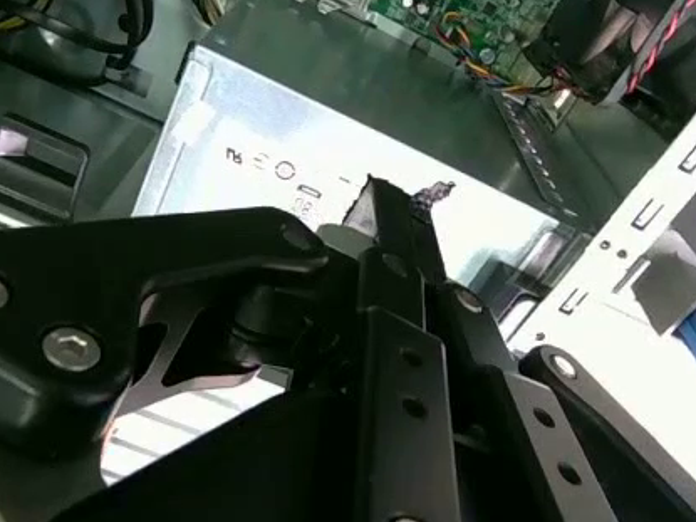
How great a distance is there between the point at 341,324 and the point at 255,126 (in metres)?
0.121

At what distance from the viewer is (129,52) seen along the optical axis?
34.5cm

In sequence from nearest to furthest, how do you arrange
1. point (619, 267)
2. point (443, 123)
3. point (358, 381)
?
point (358, 381) < point (619, 267) < point (443, 123)

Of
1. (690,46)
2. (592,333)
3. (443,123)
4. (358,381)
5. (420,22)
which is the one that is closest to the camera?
(358,381)

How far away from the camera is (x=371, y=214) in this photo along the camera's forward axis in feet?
0.457

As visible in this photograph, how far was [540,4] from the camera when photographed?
0.321m

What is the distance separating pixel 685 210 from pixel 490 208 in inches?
8.80

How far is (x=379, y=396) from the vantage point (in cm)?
7.9

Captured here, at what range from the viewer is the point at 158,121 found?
36.5cm

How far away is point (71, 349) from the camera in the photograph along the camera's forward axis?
0.233 ft

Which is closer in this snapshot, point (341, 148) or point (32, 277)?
point (32, 277)

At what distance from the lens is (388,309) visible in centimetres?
10.2

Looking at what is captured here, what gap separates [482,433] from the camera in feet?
0.303

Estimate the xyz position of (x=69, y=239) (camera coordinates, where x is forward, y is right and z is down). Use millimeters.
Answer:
(87, -37, -3)

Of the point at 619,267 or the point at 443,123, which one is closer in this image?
the point at 619,267

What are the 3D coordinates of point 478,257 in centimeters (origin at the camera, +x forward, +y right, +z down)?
(23.4, 4.6, -0.1)

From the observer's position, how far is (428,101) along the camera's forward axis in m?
0.269

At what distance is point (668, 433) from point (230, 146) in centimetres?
42.5

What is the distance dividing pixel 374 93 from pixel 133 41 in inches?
6.38

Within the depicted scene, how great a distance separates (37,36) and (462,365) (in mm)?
321

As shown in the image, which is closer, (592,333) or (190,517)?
(190,517)

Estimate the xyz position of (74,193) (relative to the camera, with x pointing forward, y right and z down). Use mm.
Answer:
(229, -95, -23)

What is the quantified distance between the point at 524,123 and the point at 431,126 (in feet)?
0.291
